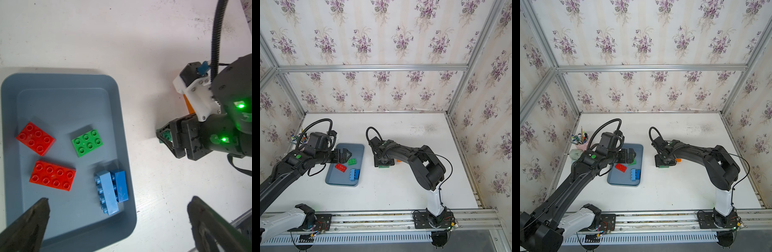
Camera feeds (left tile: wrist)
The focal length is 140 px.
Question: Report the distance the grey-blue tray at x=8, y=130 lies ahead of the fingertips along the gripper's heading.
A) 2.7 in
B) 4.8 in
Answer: B) 4.8 in

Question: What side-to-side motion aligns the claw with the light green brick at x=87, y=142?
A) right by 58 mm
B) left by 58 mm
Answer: B) left by 58 mm

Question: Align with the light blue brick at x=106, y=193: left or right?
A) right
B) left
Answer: B) left

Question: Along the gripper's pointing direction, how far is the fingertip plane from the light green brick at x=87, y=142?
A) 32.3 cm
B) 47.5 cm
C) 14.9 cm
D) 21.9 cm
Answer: C) 14.9 cm

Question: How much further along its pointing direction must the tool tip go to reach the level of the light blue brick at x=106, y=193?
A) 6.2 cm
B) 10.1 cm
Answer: B) 10.1 cm

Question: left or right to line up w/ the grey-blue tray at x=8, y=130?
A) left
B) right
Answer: A) left

